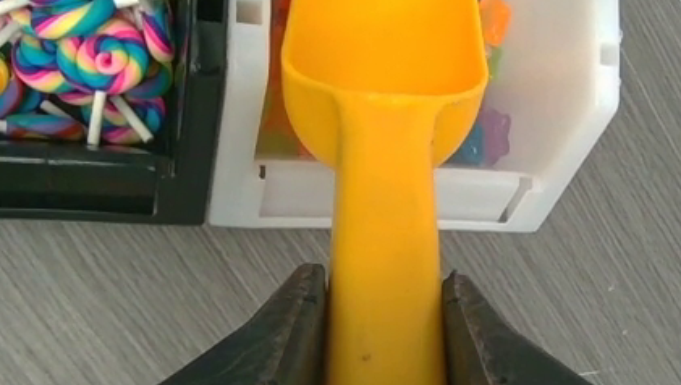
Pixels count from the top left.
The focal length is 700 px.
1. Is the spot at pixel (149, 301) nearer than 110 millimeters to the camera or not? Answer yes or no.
no
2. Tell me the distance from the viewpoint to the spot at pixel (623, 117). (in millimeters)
306 millimeters
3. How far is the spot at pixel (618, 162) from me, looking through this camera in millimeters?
304 millimeters
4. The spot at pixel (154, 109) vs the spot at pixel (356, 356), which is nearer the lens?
the spot at pixel (356, 356)
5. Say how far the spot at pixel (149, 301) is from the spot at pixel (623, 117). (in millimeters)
215 millimeters
